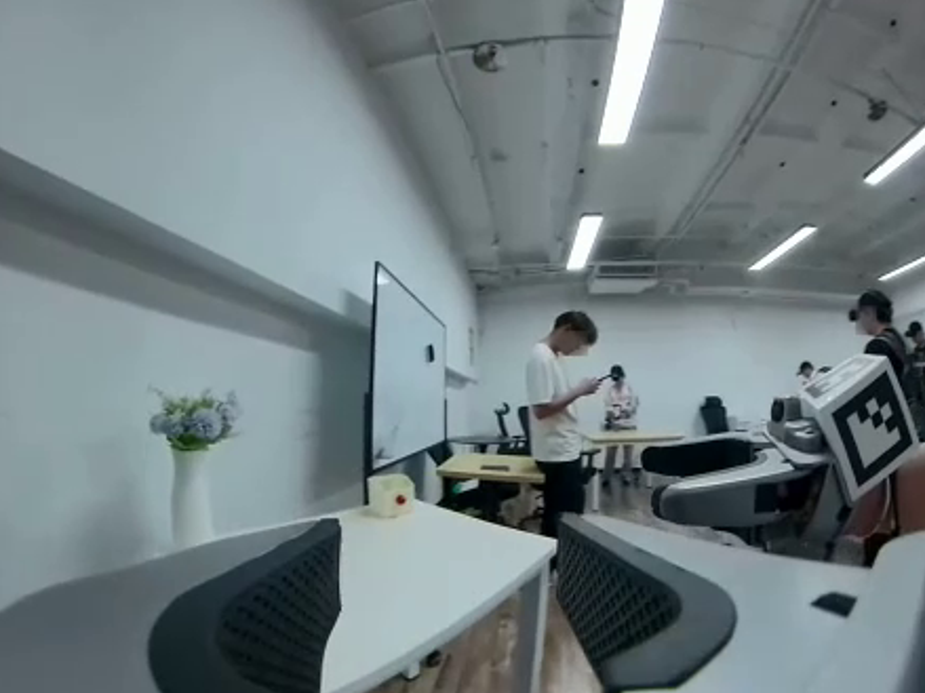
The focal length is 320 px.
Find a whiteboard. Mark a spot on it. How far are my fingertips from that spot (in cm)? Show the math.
Where the fingertips would meet: pixel (470, 504), depth ~ 11.0 cm
Whiteboard: pixel (409, 333), depth ~ 179.4 cm
Ahead = object depth - fingertip depth = 179.4 - 11.0 = 168.4 cm
Right of the fingertips ~ -23.2 cm
Down from the fingertips ~ -19.9 cm
Total distance = sqrt(ahead**2 + right**2 + down**2) = sqrt(168.4**2 + (-23.2)**2 + (-19.9)**2) = 171.2 cm
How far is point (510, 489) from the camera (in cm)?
229.2
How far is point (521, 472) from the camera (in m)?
1.80
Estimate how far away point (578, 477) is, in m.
1.75
